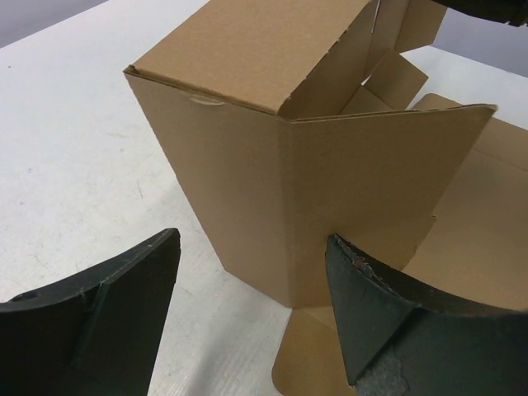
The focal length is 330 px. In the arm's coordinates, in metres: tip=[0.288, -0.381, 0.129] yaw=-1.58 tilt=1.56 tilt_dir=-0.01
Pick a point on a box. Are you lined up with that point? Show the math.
Box: pixel (271, 164)
Where the gripper would land if it went straight down: (248, 320)
Offset right in the image: about 0.006 m
Offset up in the image: about 0.004 m
Image right, in the arm's axes = (cos(yaw), sin(yaw)) = (cos(-1.58), sin(-1.58)) = (-0.009, -1.000)
Image up, in the arm's axes = (-sin(yaw), cos(yaw)) = (1.000, -0.009)
Move = offset right * image right + offset up * image up = 0.006 * (-0.009, -1.000) + 0.004 * (1.000, -0.009) = (0.004, -0.006) m
New position = tip + move = (0.288, -0.381) + (0.004, -0.006) = (0.292, -0.387) m
Distance to move = sqrt(0.004^2 + (-0.006)^2) = 0.007 m
Lined up (within 0.02 m)? 0.007 < 0.02, so yes
